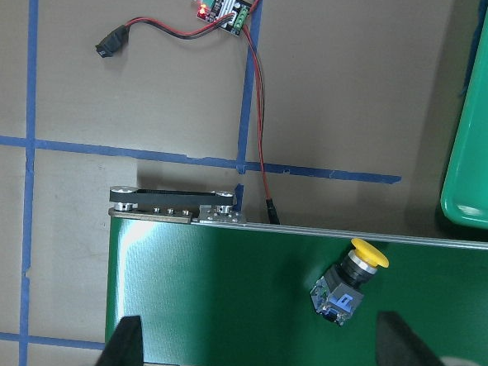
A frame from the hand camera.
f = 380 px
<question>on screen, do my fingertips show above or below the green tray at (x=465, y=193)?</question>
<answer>below</answer>
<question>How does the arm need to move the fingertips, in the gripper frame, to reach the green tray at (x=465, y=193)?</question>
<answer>right 0.258 m; up 0.016 m; forward 0.281 m</answer>
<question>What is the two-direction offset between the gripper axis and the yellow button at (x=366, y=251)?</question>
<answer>right 0.114 m; down 0.024 m</answer>
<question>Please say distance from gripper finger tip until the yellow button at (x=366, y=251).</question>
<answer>0.221 m</answer>
